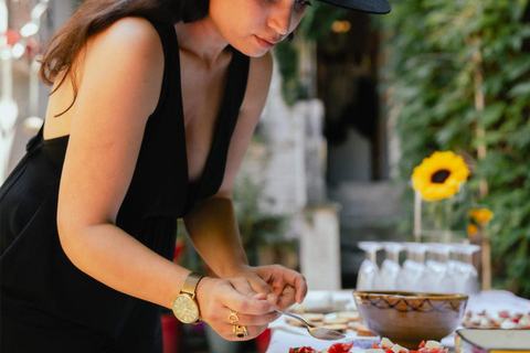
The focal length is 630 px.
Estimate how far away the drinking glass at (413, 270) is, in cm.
176.4
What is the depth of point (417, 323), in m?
1.09
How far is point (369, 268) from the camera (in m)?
1.73
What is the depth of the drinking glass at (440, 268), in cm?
174.0
